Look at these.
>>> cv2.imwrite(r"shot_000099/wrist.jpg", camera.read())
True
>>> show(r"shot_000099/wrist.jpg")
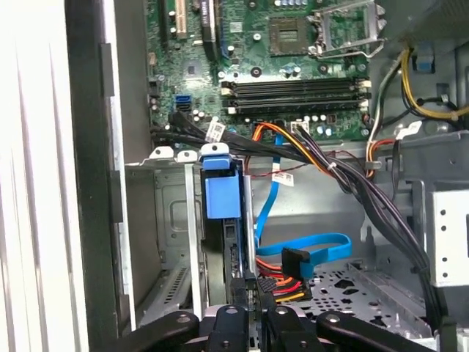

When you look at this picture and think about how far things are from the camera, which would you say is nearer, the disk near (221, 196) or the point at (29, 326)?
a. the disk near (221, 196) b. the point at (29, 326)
a
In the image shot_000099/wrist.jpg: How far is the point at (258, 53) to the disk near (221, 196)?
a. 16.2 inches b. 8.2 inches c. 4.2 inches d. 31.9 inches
b
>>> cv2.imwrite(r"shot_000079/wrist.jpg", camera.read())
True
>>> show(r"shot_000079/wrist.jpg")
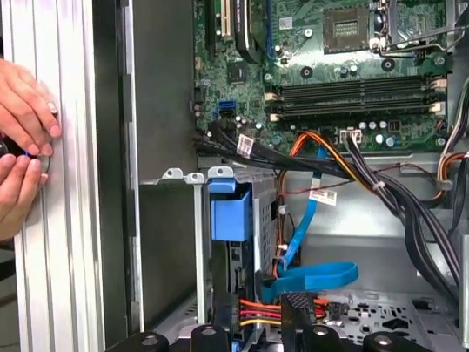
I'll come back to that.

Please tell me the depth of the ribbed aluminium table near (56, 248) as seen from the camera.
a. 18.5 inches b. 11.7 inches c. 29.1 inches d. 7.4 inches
a
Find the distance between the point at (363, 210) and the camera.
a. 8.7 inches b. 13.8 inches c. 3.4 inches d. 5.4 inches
b
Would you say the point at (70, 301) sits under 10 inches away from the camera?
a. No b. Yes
a
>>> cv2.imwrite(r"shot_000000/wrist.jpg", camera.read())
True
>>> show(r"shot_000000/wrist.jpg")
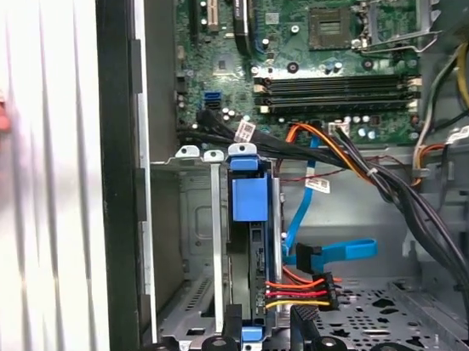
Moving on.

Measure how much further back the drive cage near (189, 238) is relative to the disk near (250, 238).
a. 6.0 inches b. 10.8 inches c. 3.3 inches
a
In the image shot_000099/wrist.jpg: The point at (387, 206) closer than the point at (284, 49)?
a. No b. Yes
b
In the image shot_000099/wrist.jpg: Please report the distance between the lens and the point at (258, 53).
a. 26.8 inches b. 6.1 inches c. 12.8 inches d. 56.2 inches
c
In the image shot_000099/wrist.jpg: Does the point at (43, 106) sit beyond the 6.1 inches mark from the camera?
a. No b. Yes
b
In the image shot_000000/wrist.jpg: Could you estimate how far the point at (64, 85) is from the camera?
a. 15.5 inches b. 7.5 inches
a
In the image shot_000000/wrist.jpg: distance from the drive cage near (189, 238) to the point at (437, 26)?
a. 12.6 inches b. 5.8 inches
a
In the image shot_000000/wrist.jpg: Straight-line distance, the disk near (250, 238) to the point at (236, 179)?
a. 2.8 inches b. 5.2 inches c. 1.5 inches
c
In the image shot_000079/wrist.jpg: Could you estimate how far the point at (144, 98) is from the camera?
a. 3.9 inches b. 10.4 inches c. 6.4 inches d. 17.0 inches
b
